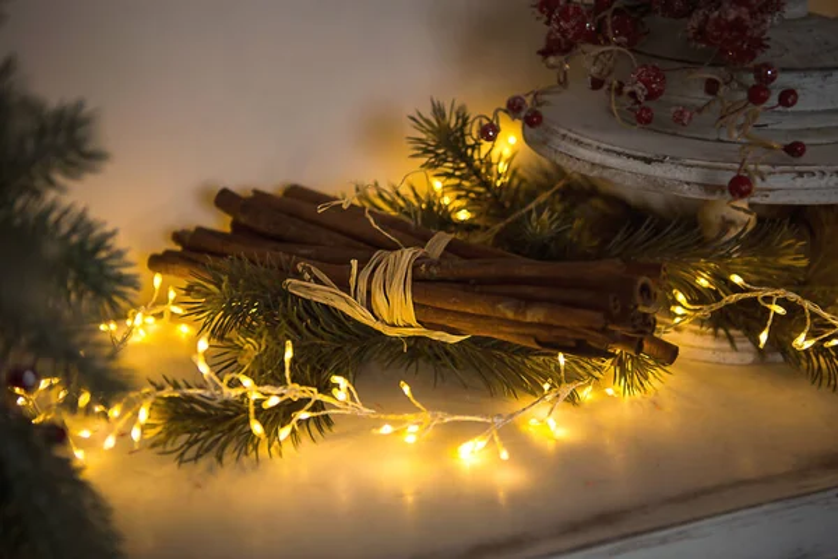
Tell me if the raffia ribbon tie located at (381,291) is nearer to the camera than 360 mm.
no
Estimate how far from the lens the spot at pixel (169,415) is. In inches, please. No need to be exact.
26 in
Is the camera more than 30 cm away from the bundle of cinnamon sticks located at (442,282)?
yes
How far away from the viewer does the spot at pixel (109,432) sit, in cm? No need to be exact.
68 cm
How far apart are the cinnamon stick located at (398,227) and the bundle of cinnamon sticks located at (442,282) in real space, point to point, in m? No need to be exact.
0.07 m
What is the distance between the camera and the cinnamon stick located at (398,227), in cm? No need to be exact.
75 cm
